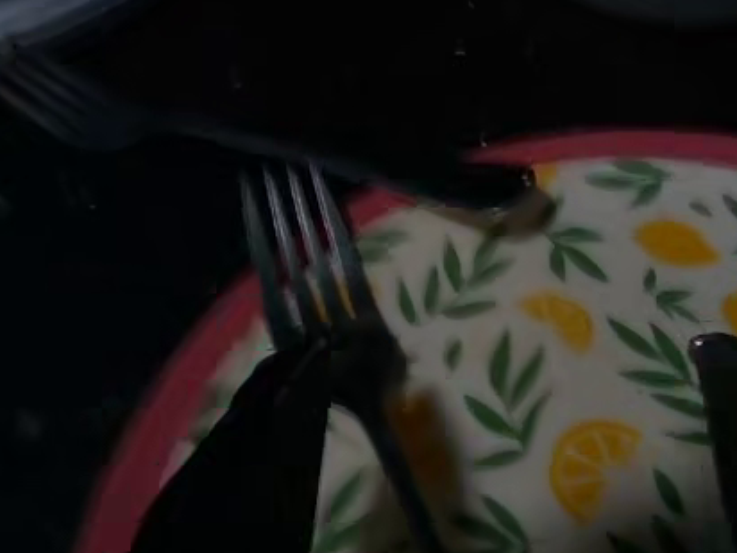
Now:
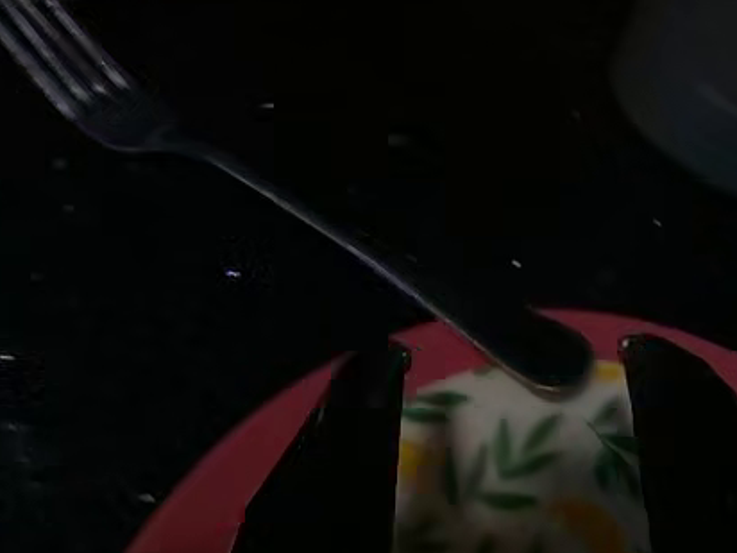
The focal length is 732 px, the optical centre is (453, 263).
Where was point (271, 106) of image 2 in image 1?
[239, 85]
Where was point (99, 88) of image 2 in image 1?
[86, 111]
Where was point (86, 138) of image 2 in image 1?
[78, 148]
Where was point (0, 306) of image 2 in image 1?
[25, 287]
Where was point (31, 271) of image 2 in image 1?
[46, 255]
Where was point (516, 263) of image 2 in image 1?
[480, 140]
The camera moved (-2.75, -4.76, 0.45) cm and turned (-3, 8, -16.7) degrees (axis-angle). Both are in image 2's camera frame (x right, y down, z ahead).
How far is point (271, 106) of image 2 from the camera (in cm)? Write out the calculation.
Same point in image 1: (239, 85)
Lens distortion: small
With the camera's turn undone = (239, 85) rotated by (3, -8, 16.7) degrees = (191, -39)
Parallax in y = -39 - 106 = -145 px
Pixels from centre = -39 - 263 = -302 px
Depth = (focal length * move down - pixels from centre * move ahead) / parallax = (732 * (-4.76) - (-302) * 0.45) / (-145) = (-3484.32 - (-135.9)) / (-145) = -3348.42 / (-145) = 23.1 cm
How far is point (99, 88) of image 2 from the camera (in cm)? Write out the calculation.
Same point in image 1: (86, 111)
Lens distortion: small
With the camera's turn undone = (86, 111) rotated by (3, -8, 16.7) degrees = (15, -68)
Parallax in y = -68 - 88 = -156 px
Pixels from centre = -68 - 263 = -331 px
Depth = (focal length * move down - pixels from centre * move ahead) / parallax = (732 * (-4.76) - (-331) * 0.45) / (-156) = (-3484.32 - (-148.95)) / (-156) = -3335.37 / (-156) = 21.4 cm
